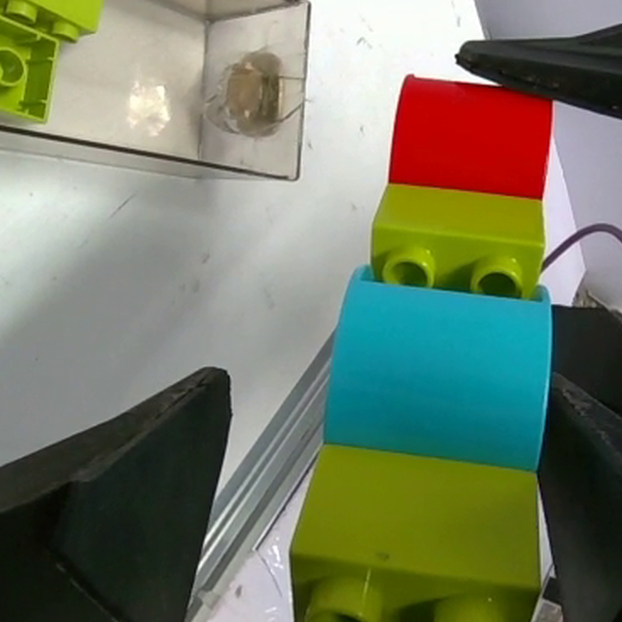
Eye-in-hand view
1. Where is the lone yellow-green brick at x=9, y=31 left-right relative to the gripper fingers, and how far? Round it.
left by 14 centimetres
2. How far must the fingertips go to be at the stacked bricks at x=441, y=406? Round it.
5 centimetres
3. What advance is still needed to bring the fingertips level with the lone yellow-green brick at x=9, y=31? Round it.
14 centimetres
